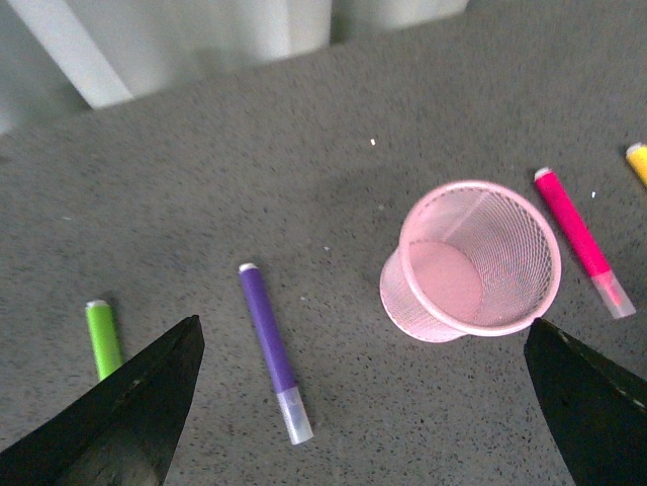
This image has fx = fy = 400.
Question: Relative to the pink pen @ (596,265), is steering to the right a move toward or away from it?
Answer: toward

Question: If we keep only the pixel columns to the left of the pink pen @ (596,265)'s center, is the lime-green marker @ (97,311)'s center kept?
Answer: yes

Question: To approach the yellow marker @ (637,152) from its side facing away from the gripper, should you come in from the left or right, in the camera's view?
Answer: right

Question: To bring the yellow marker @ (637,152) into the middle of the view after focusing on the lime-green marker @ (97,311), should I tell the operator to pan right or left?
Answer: right

